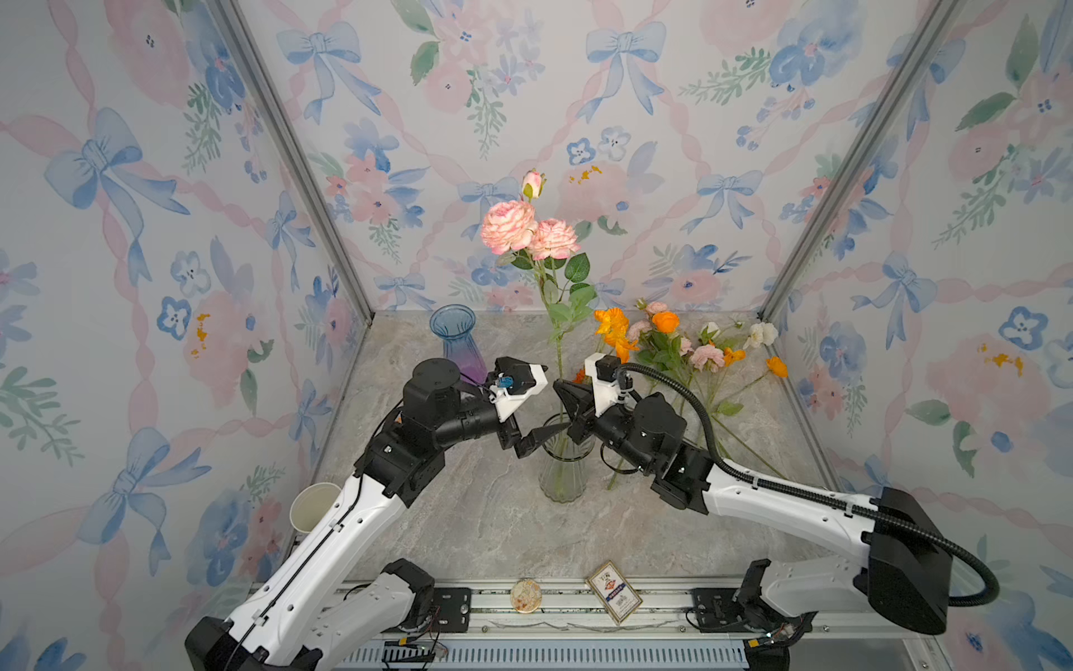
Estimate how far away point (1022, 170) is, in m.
0.595
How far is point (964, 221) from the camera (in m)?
0.682
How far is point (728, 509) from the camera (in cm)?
54.3
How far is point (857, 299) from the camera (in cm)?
92.1
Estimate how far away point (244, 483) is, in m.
0.756
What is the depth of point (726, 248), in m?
1.103
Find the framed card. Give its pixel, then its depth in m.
(616, 594), 0.762 m
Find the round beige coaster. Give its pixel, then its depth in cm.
(526, 595), 77.5 cm
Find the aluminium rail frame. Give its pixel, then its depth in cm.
(560, 633), 73.8 cm
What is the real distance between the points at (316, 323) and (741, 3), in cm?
107.6
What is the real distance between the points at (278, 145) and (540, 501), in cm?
91.3
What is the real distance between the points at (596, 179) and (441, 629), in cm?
95.6
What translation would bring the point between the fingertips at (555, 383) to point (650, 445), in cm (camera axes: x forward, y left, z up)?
-14.7, -12.5, -7.5
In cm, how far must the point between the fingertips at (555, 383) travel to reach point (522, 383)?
21.0
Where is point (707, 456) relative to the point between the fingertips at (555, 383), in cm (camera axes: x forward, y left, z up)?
-12.8, -21.0, -9.4
